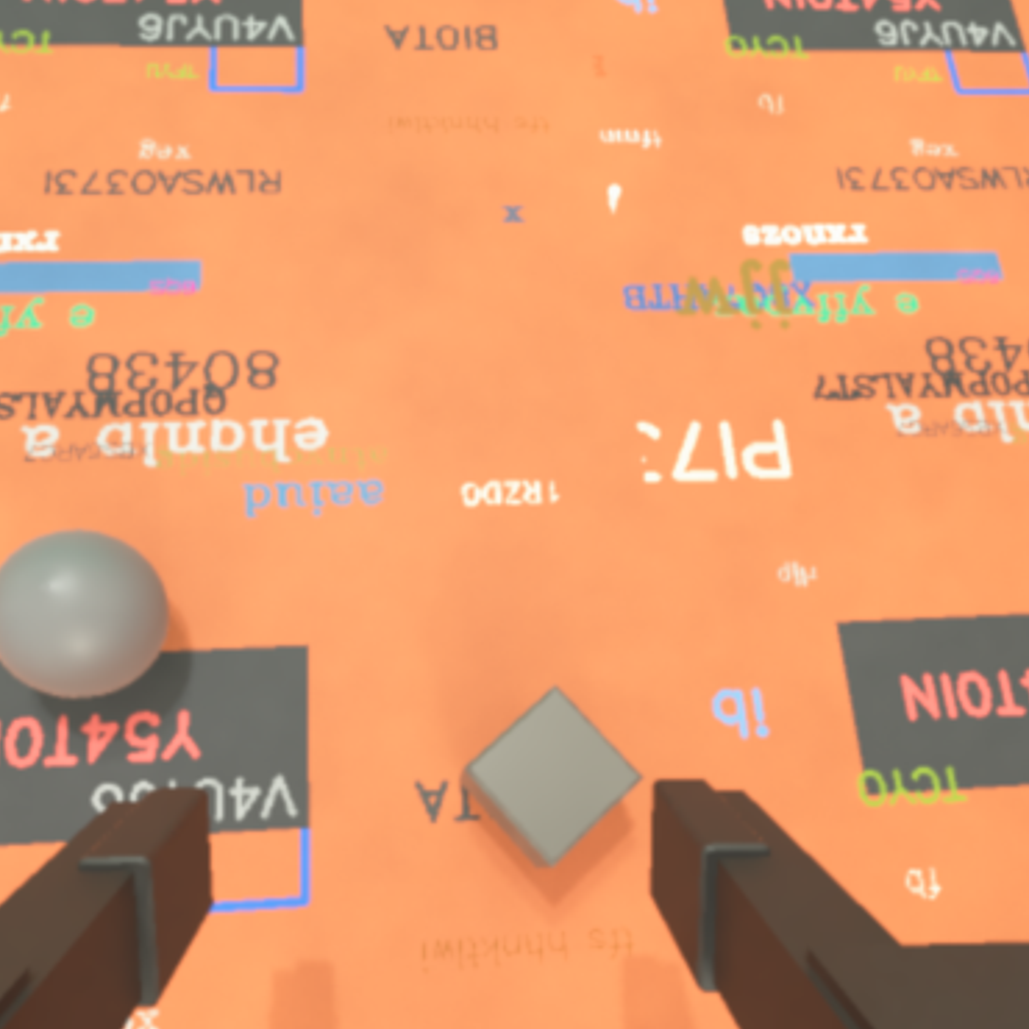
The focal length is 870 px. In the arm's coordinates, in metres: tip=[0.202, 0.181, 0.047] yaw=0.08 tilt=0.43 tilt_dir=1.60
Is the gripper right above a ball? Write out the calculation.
Ball: pixel (76, 613)
Spot straight below the gripper: (429, 855)
Error right in the image ≈ -0.077 m
Error up in the image ≈ 0.051 m
Image right, in the arm's axes = (cos(yaw), sin(yaw)) = (cos(0.08), sin(0.08)) = (0.997, 0.080)
Image up, in the arm's axes = (-sin(yaw), cos(yaw)) = (-0.080, 0.997)
Move = error right × image right + error up × image up = -0.077 × (0.997, 0.080) + 0.051 × (-0.080, 0.997) = (-0.081, 0.045) m
Target = tip + move = (0.202, 0.181) + (-0.081, 0.045) = (0.121, 0.226) m
Length of the move = √((-0.081)² + 0.045²) = 0.093 m
Lined up (within 0.02 m)? 0.093 ≥ 0.02, so no
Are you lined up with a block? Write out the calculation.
Block: pixel (549, 777)
Spot straight below the gripper: (429, 855)
Error right in the image ≈ 0.026 m
Error up in the image ≈ 0.016 m
Image right, in the arm's axes = (cos(yaw), sin(yaw)) = (cos(0.08), sin(0.08)) = (0.997, 0.080)
Image up, in the arm's axes = (-sin(yaw), cos(yaw)) = (-0.080, 0.997)
Move = error right × image right + error up × image up = 0.026 × (0.997, 0.080) + 0.016 × (-0.080, 0.997) = (0.025, 0.018) m
Target = tip + move = (0.202, 0.181) + (0.025, 0.018) = (0.227, 0.199) m
Length of the move = √(0.025² + 0.018²) = 0.031 m
Lined up (within 0.02 m)? 0.031 ≥ 0.02, so no
